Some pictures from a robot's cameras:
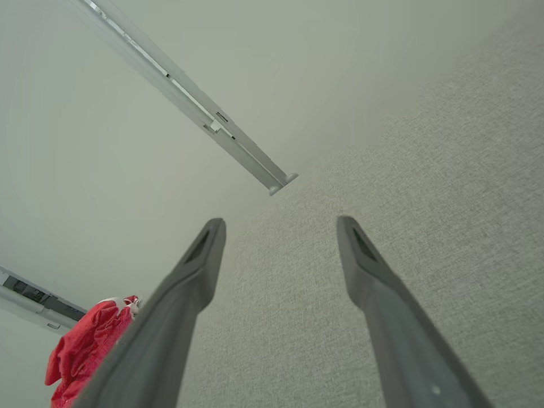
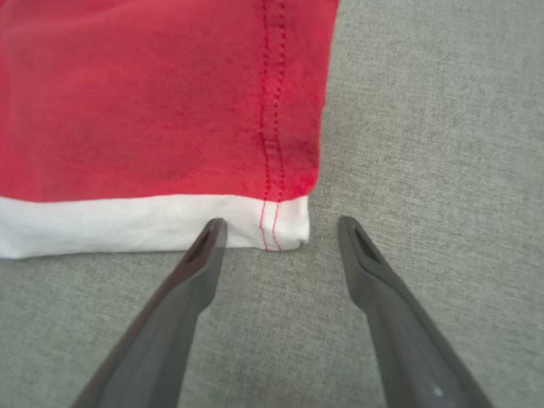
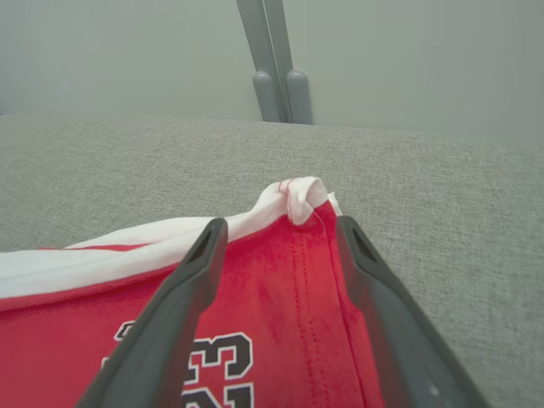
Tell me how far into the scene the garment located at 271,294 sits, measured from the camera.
around 12.8 cm
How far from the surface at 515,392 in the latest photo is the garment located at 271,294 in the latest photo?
around 9.7 cm
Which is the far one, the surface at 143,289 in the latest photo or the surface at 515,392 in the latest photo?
the surface at 143,289 in the latest photo
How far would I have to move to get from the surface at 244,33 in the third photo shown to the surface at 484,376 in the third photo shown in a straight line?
around 53.2 cm
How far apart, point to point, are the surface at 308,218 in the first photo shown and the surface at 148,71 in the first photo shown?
around 56.5 cm
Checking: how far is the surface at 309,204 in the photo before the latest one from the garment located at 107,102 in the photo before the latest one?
around 7.6 cm
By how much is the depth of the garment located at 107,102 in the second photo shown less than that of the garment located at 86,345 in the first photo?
41.2 cm
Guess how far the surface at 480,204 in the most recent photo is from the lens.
around 14.7 cm
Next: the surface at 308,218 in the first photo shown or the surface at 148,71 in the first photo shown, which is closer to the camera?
the surface at 308,218 in the first photo shown
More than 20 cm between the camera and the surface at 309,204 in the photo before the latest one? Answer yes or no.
no
